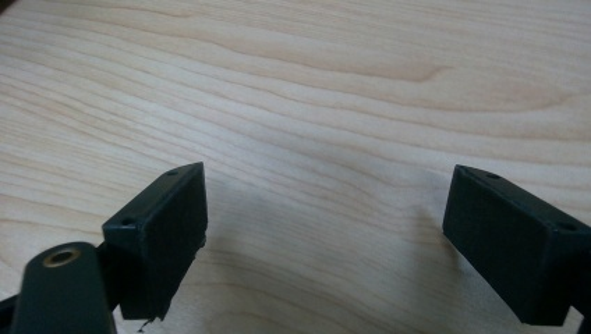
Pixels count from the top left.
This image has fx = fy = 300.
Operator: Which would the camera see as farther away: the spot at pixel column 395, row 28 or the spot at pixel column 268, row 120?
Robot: spot at pixel column 395, row 28
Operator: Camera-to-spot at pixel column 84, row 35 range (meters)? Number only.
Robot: 0.161
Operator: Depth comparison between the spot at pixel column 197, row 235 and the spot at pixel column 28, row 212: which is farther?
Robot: spot at pixel column 28, row 212
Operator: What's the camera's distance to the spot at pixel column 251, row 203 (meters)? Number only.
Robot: 0.111
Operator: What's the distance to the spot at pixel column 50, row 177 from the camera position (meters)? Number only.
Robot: 0.120
